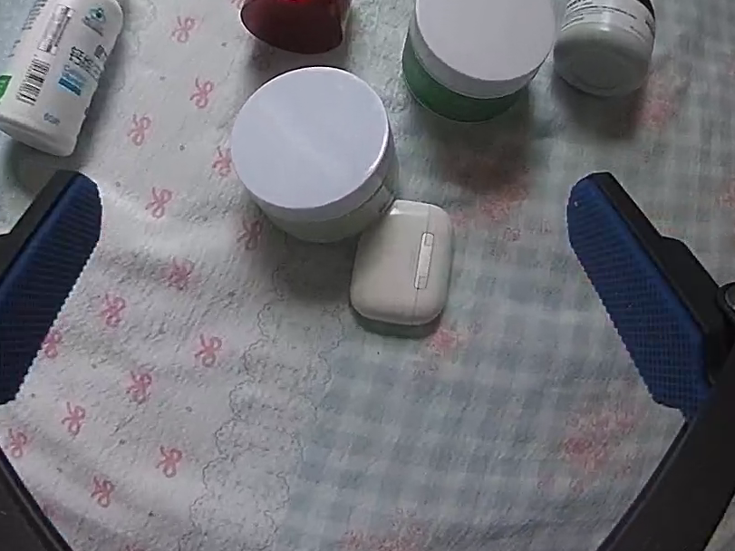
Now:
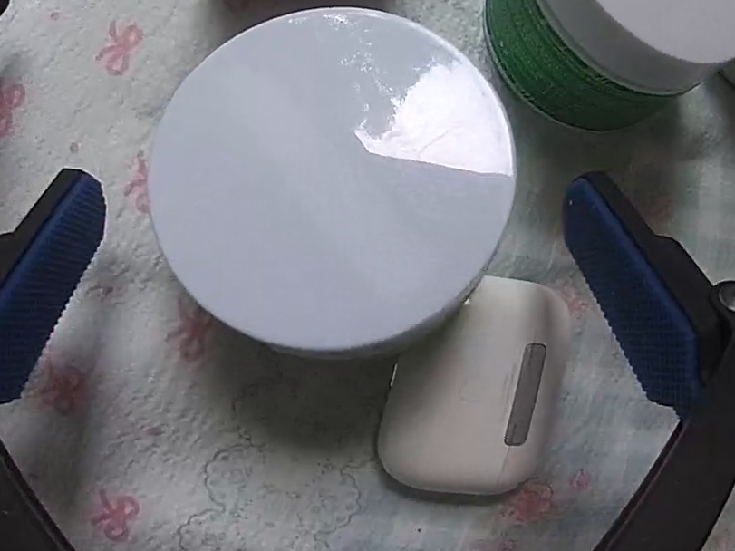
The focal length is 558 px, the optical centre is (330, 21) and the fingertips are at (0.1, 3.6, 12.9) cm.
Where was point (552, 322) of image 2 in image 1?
[439, 223]
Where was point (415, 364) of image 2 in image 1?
[364, 245]
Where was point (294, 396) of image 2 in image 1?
[304, 268]
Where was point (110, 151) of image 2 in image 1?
[203, 148]
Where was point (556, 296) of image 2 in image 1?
[444, 213]
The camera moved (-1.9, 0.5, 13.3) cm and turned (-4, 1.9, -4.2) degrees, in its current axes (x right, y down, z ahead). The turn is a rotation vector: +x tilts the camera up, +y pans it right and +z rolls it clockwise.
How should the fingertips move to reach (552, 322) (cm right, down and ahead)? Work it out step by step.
Match in image 1: (439, 223)
Lens distortion: too large to triangulate
Estimated depth ~ 11.3 cm
Right of the camera ~ 5.4 cm
Down from the camera ~ 7.3 cm
From the fingertips = (right, down, depth) - fingertips = (5.4, 7.3, 11.3) - (0.1, 3.6, 12.9) = (5.3, 3.7, -1.6) cm
Is that point where the fingertips would close? no
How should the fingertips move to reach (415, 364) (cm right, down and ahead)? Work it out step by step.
Match in image 1: (364, 245)
Lens distortion: too large to triangulate
Estimated depth ~ 11.1 cm
Right of the camera ~ 2.0 cm
Down from the camera ~ 8.0 cm
From the fingertips = (right, down, depth) - fingertips = (2.0, 8.0, 11.1) - (0.1, 3.6, 12.9) = (1.9, 4.4, -1.8) cm
Is that point where the fingertips would close? no
